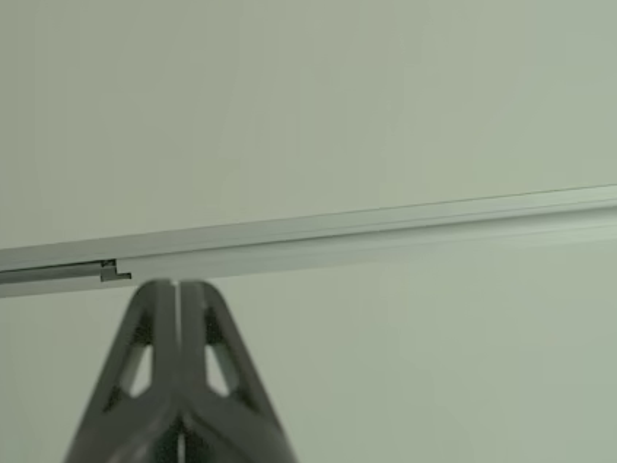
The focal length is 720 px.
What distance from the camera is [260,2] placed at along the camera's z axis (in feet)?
2.139

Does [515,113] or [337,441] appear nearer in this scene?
[515,113]

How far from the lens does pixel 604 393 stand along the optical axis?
97.3 centimetres

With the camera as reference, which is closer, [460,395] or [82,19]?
[82,19]

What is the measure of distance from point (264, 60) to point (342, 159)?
134mm

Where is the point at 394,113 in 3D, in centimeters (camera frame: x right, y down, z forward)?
(8.2, -11.7, 73.2)

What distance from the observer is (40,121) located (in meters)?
0.661

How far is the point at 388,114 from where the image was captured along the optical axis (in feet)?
2.399

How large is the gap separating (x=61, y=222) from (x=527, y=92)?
1.597 ft

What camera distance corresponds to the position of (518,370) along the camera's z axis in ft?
3.036

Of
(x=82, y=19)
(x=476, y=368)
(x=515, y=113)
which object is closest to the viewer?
(x=82, y=19)

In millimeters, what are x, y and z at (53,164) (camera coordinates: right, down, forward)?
(-253, -67, 684)

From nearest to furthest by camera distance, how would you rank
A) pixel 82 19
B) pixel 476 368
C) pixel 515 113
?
pixel 82 19, pixel 515 113, pixel 476 368

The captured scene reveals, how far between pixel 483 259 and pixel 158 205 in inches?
14.50

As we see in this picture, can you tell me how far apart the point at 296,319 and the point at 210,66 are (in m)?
0.310

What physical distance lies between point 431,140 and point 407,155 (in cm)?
2.7

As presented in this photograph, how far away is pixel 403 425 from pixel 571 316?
9.47 inches

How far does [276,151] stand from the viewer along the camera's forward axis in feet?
2.389

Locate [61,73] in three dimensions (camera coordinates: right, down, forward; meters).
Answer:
(-0.229, -0.148, 0.644)

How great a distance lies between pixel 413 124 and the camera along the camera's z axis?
741 millimetres

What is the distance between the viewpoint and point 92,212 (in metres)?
0.722

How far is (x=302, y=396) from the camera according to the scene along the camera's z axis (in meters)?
0.880

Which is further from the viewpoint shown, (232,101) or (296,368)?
(296,368)
